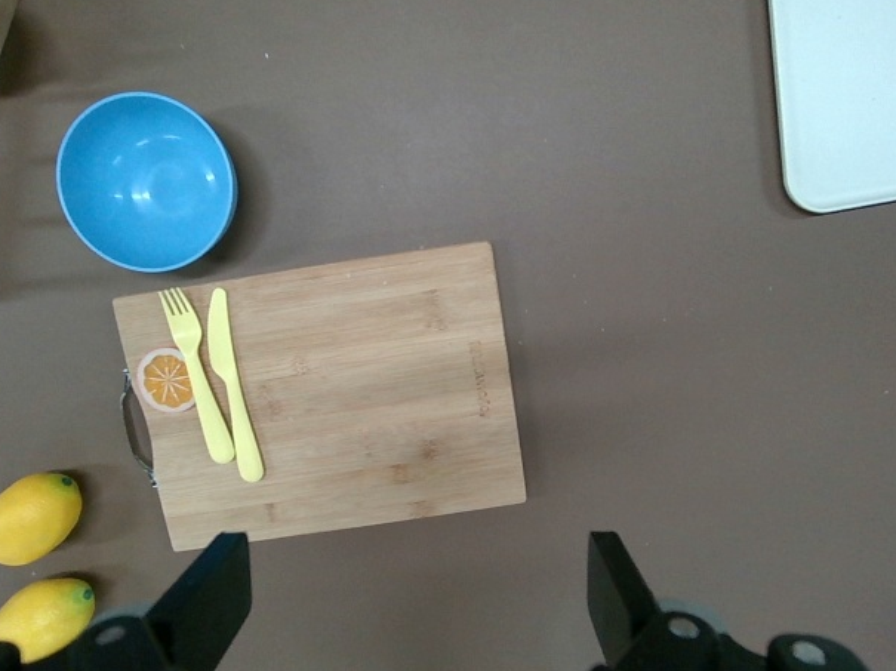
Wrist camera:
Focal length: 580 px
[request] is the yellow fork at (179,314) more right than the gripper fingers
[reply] No.
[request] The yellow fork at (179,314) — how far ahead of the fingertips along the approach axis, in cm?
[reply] 32.6 cm forward.
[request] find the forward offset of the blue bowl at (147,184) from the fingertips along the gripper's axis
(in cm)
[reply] 32.2 cm ahead.
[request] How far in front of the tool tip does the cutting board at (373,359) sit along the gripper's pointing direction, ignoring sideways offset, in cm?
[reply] Around 33.4 cm forward.
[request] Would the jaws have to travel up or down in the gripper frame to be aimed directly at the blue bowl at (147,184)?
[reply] Move up.
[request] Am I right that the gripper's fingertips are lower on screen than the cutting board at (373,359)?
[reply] Yes.
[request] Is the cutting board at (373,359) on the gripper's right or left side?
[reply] I'm going with left.
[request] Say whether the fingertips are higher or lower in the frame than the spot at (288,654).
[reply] The fingertips are higher in the frame.
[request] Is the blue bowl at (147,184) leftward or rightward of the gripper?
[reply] left
